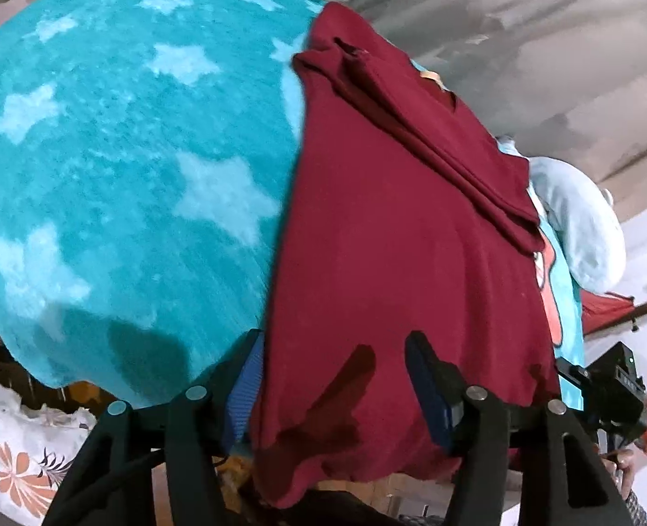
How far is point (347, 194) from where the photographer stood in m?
0.17

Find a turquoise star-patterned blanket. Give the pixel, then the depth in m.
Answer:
(119, 142), 0.109 m

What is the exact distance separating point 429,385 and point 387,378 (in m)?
0.06

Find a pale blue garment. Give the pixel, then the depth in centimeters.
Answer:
[581, 226], 43.0 centimeters

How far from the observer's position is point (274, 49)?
19.4 centimetres

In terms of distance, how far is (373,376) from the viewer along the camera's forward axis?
13.3cm

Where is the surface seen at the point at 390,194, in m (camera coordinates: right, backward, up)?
(0.046, -0.190, 0.047)

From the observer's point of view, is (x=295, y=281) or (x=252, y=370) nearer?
(x=252, y=370)

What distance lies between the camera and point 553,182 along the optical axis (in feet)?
1.50

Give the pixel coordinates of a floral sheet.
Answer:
(16, 456)

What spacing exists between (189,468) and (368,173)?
0.18m

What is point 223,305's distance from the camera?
116 mm

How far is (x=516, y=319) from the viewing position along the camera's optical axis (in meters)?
0.24

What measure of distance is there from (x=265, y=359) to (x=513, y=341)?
232mm

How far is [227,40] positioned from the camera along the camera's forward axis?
170 millimetres

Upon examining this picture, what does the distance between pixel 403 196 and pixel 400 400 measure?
13.7 centimetres

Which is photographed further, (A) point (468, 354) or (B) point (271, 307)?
(A) point (468, 354)

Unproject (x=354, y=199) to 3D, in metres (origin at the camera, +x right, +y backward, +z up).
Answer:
(0.019, -0.169, 0.038)

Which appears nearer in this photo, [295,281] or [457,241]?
[295,281]

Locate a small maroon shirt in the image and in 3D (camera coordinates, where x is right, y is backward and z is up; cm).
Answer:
[399, 245], at (4.7, -17.5, 1.1)

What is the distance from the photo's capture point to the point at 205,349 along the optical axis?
0.11 metres
